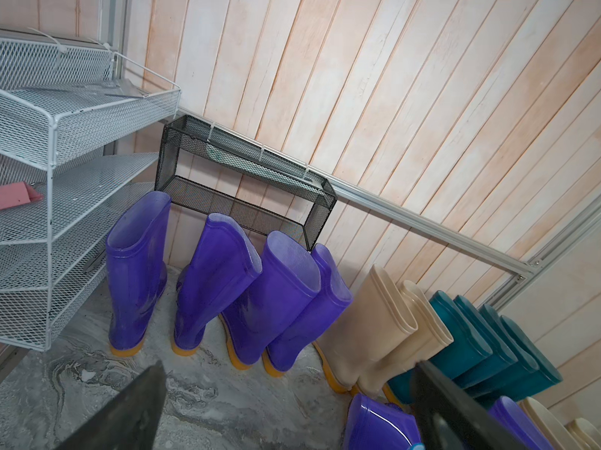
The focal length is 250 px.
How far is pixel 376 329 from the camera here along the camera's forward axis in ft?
1.671

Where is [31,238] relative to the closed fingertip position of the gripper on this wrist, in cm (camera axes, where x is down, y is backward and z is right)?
(-4.0, -14.2, -26.3)

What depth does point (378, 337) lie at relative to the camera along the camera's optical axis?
19.71 inches

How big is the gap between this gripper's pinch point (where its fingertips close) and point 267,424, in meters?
0.492

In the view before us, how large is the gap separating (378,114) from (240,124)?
306 millimetres

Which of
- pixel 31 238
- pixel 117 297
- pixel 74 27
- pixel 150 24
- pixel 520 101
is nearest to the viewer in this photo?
pixel 31 238

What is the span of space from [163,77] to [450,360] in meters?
0.811

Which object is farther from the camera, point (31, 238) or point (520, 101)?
point (520, 101)

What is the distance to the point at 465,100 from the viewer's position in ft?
1.914

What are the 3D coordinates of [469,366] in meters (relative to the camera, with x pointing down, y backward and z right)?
(0.275, -0.534, 0.348)

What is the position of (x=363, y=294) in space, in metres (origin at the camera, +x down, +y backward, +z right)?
(0.146, -0.569, 0.138)

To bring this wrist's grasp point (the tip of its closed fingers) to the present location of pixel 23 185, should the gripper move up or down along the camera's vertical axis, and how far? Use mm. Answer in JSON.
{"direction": "up", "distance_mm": 96}

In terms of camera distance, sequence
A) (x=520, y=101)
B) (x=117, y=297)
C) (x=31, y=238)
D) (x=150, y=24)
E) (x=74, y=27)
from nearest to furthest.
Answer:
(x=31, y=238), (x=117, y=297), (x=74, y=27), (x=150, y=24), (x=520, y=101)

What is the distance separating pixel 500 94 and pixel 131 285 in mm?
808

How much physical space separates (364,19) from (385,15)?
0.040 meters

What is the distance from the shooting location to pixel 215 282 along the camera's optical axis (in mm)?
449

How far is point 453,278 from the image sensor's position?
82.1 centimetres

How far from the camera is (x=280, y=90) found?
53.2 cm

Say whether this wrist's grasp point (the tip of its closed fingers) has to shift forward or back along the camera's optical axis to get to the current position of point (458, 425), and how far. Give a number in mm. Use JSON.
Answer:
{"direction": "back", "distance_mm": 24}

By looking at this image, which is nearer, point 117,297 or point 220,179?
point 117,297

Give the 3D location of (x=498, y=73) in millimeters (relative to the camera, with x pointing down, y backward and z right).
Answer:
(-302, -566, 421)

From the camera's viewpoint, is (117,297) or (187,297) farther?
(187,297)

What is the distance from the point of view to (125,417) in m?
0.068

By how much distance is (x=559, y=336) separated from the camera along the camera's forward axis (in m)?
0.711

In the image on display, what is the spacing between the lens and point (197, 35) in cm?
47.0

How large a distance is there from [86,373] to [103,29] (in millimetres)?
550

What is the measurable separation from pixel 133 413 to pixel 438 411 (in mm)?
92
